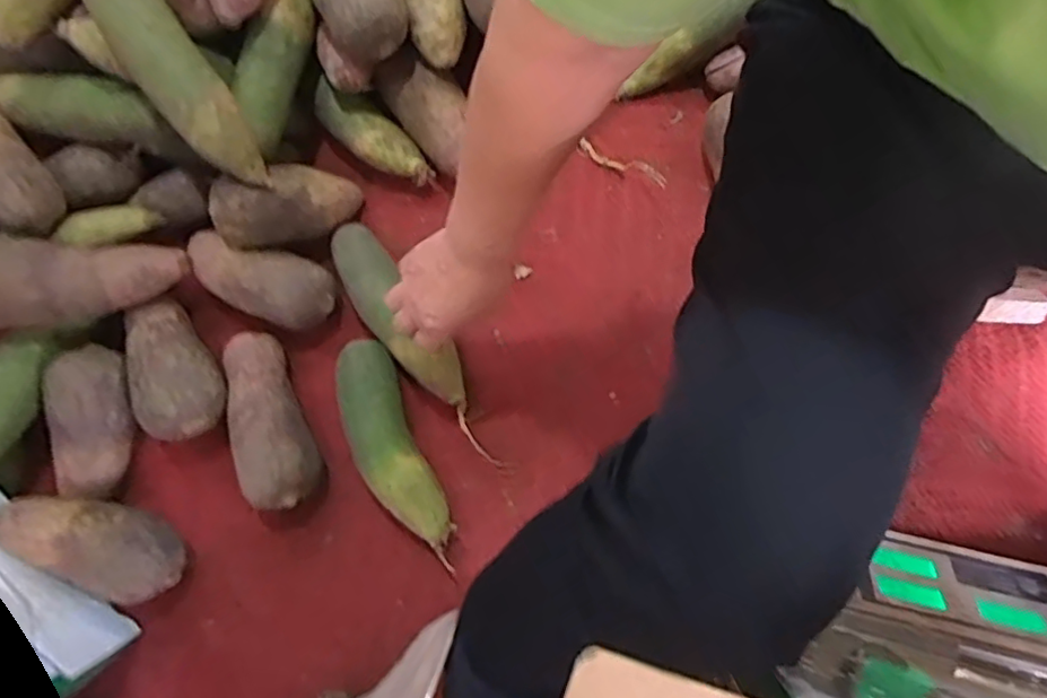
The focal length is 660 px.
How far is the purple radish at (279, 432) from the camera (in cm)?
62.0
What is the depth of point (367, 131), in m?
0.650
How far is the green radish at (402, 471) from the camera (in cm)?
61.1
